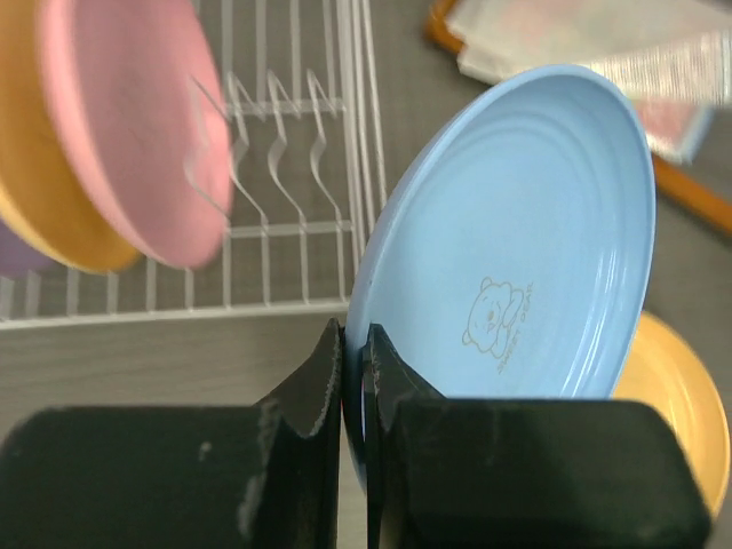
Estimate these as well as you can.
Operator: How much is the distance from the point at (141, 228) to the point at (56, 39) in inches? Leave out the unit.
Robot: 3.6
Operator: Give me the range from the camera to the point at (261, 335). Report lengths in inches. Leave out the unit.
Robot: 14.4
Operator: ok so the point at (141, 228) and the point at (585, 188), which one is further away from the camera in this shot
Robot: point at (141, 228)
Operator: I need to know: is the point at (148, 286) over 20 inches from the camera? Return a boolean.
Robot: False
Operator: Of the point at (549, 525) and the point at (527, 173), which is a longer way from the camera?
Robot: point at (527, 173)
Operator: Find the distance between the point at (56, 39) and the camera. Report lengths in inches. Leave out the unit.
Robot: 7.8
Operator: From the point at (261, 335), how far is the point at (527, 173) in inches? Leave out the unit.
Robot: 10.1
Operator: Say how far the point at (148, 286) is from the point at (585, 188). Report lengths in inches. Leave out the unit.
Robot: 12.9
